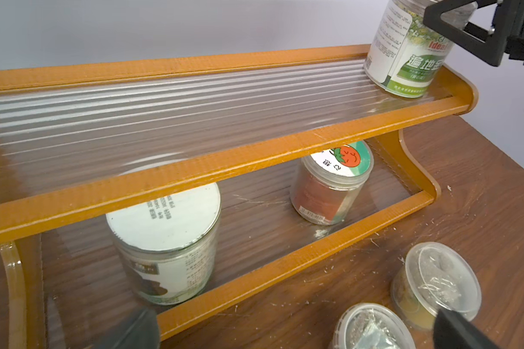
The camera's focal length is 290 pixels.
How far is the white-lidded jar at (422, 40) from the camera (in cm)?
30.1
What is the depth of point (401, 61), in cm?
31.7
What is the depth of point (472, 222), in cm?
44.5
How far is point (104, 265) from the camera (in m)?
0.290
